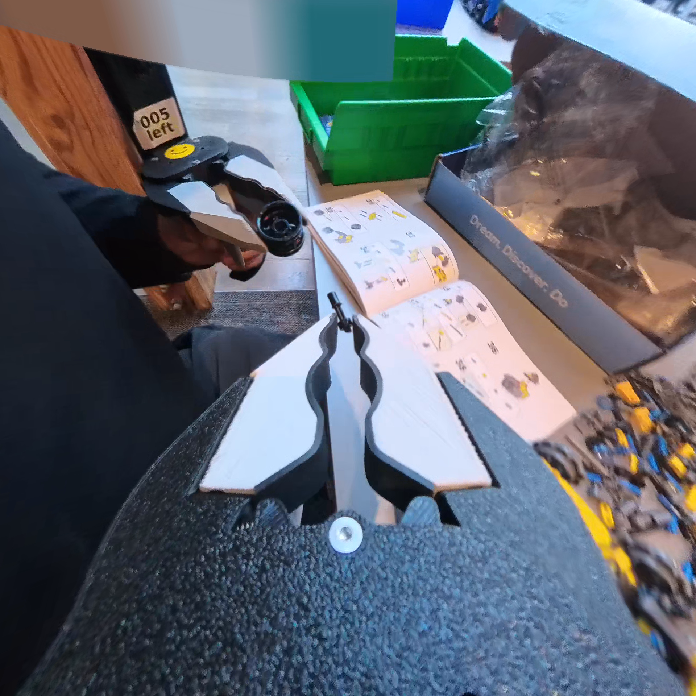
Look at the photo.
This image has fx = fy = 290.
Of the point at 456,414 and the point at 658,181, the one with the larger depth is the point at 658,181.
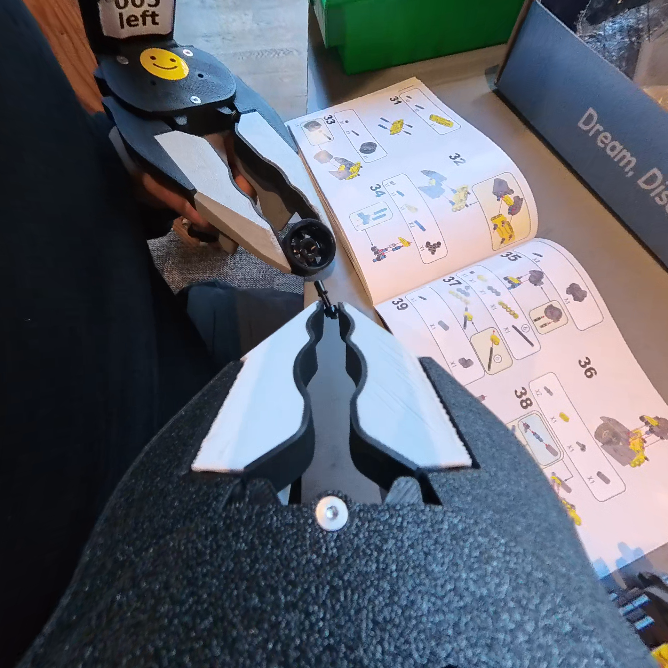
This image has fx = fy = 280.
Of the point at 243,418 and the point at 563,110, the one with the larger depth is the point at 563,110.
